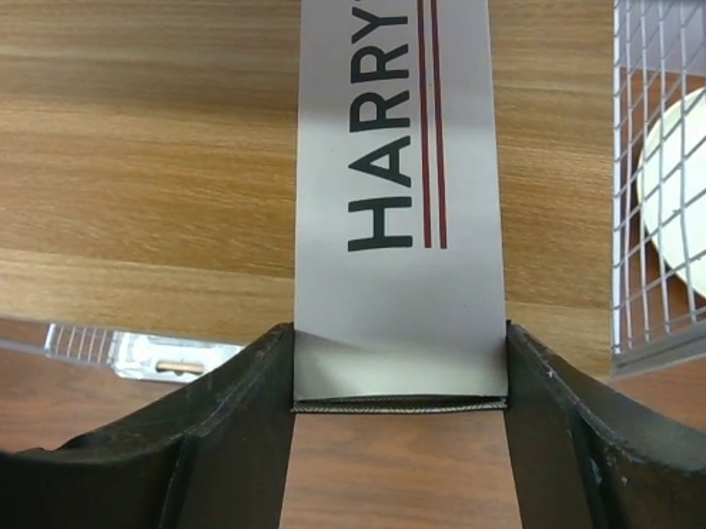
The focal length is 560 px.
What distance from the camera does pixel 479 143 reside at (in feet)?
0.512

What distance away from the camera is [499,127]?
181 millimetres

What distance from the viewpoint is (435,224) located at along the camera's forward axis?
0.150 m

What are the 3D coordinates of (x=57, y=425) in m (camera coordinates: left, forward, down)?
(0.221, 0.439, 0.121)

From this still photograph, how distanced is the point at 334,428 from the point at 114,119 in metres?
0.279

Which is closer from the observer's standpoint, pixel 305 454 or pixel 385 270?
pixel 385 270

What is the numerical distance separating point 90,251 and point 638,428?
0.171m

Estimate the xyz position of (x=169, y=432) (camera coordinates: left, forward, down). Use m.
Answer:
(0.026, 0.082, 0.024)

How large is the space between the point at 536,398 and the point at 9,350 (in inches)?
18.45

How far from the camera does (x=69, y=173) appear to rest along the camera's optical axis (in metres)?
0.198

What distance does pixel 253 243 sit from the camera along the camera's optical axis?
0.596ft

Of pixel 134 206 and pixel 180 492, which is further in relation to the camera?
pixel 134 206

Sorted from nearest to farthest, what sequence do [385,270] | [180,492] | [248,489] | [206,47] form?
[180,492] → [248,489] → [385,270] → [206,47]

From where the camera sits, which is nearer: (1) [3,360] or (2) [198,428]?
(2) [198,428]

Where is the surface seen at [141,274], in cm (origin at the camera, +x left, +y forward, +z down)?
(6.6, 18.4, 0.3)

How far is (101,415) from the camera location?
437 millimetres

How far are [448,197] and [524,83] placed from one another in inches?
2.46

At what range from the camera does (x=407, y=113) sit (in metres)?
0.162

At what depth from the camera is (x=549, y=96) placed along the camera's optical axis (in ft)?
0.598

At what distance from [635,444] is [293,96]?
0.161 meters

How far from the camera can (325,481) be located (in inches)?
15.85

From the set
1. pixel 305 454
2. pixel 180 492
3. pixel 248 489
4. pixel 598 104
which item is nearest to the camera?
pixel 180 492

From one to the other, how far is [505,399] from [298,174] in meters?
0.083
